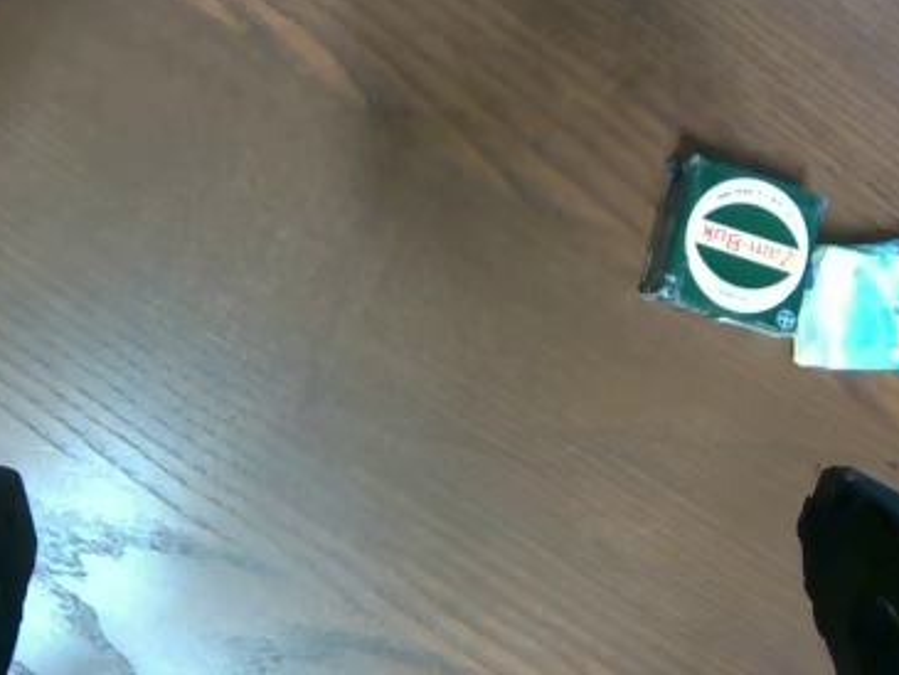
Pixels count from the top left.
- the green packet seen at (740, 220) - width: 63 mm
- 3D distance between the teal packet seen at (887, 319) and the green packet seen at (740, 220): 75 mm
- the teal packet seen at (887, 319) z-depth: 332 mm
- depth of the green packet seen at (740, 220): 332 mm
